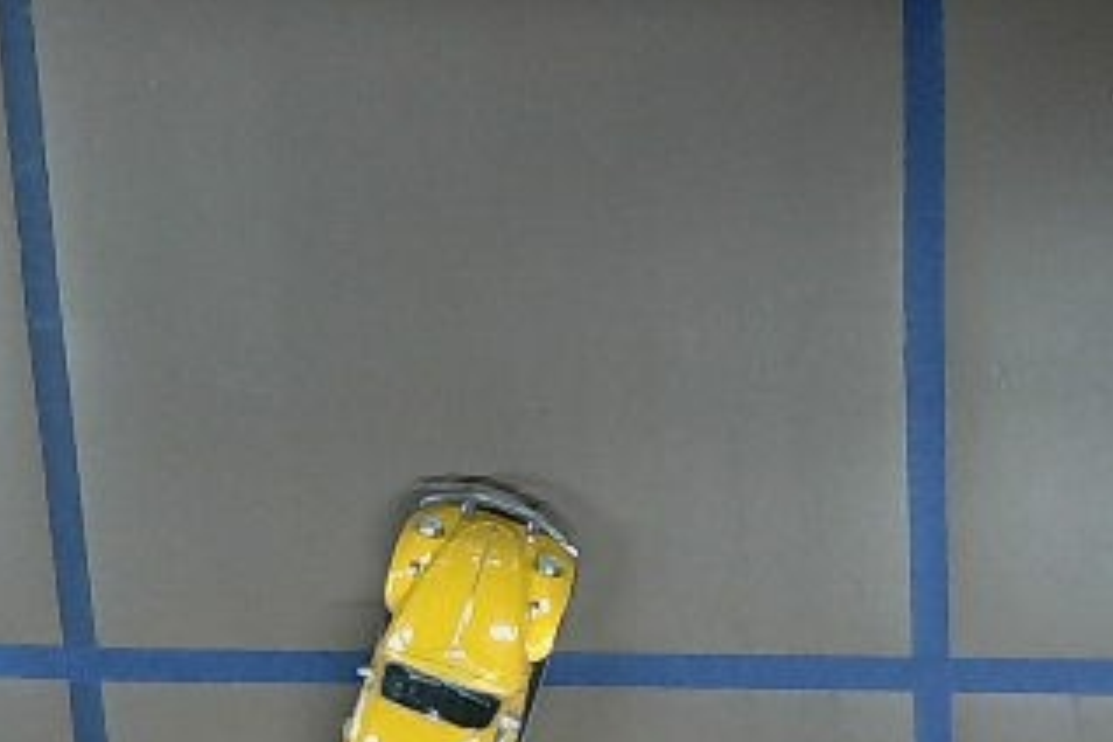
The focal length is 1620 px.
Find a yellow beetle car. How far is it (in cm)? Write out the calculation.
Pixel: (481, 572)
Edge pixels: (361, 676), (522, 722)
Size in pixels = sqrt((522 - 361)^2 + (722 - 676)^2) = 167 px
Physical size ≈ 4.4 cm
Distance = focal length * physical size / size in pixels = 1620 * 4.4 / 167 = 42.7 cm
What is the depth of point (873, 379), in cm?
42.4
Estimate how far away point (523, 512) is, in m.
0.43
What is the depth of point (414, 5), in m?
0.42
